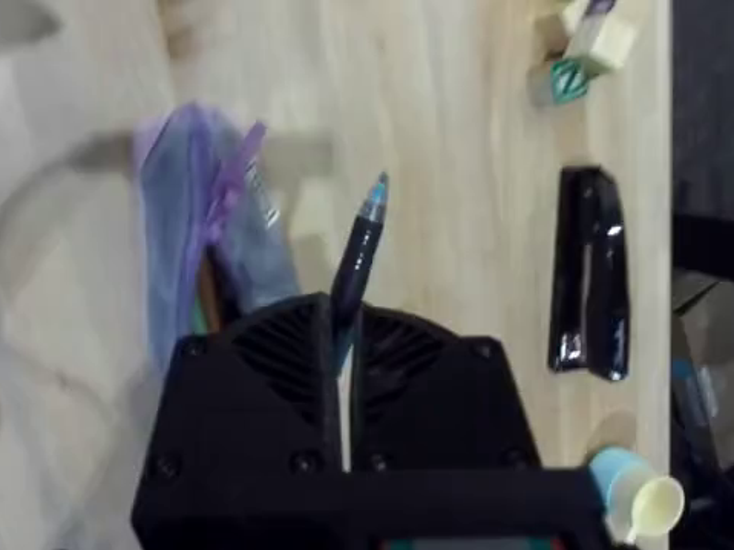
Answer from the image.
closer to camera: the spot at pixel column 705, row 434 or the spot at pixel column 154, row 331?
1. the spot at pixel column 154, row 331 2. the spot at pixel column 705, row 434
1

Does the spot at pixel column 716, row 91 or the spot at pixel column 537, row 26 sit farther from the camera?
1. the spot at pixel column 716, row 91 2. the spot at pixel column 537, row 26
1

distance from camera to the spot at pixel column 353, row 287?
1. 19.3 cm 2. 40.4 cm
1

